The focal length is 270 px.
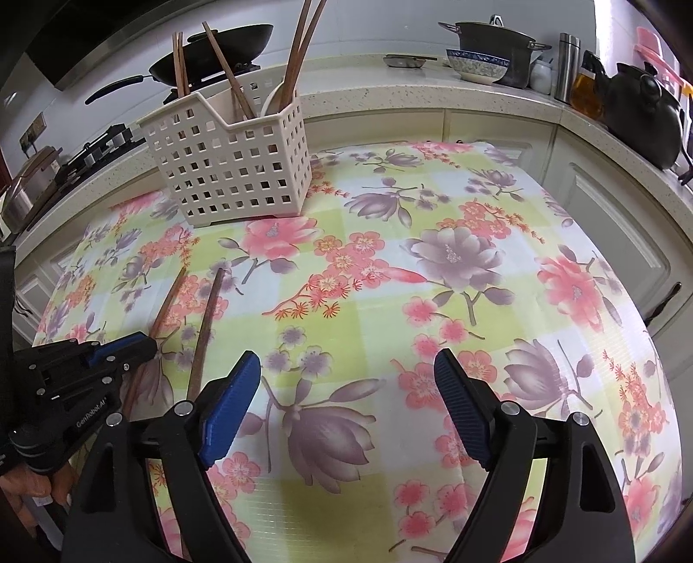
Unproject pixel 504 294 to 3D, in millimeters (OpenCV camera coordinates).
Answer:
(120, 6, 180)

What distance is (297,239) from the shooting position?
23.7 cm

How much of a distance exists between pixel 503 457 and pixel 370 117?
41.8 centimetres

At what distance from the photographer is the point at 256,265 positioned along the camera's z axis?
22.2 cm

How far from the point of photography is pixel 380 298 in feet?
0.620

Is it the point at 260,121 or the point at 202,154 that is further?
the point at 202,154

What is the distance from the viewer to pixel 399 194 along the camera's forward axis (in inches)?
10.66

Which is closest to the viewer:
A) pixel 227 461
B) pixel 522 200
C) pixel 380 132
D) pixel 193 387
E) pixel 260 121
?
pixel 227 461

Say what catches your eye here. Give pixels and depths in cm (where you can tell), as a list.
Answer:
- basket (234,164): 21.0 cm
- dark kettle (640,116)
- pot (494,43)
- bowl (476,65)
- kitchen counter (390,87): 30.0 cm
- wok (234,47)

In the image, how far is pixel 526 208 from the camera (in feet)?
0.812

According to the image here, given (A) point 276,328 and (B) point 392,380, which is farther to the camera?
(A) point 276,328

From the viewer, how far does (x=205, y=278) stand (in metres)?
0.219

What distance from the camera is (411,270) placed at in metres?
0.203

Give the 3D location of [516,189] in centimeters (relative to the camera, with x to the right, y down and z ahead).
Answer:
(21.2, -12.3, 27.3)

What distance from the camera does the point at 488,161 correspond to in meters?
0.322

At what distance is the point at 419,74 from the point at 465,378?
0.594 meters

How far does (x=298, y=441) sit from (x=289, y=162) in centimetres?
21.2

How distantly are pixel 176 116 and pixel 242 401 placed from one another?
235 millimetres
